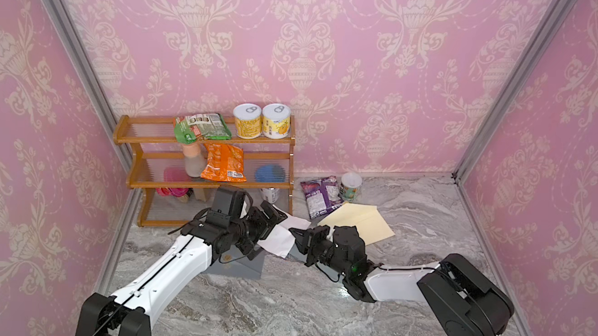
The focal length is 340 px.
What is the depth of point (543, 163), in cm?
88.3
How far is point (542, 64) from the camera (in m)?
0.892
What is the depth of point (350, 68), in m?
0.946
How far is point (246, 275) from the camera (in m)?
0.974
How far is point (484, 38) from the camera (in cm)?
88.2
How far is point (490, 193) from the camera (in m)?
1.097
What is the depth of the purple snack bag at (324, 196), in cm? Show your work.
True span ≈ 12.4 cm
Opposite edges: (306, 200), (341, 191)
Span in pixels = √((341 - 306)² + (200 - 191)²) = 36 px
Distance from the camera = focal length × true span / span in pixels = 340 × 12.4 / 36 = 117.1 cm
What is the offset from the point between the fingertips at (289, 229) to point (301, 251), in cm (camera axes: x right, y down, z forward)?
2.8, 5.0, -6.1
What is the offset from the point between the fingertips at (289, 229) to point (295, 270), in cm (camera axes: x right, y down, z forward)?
1.8, 12.5, 8.4
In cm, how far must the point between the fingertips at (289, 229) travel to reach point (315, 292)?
19.8
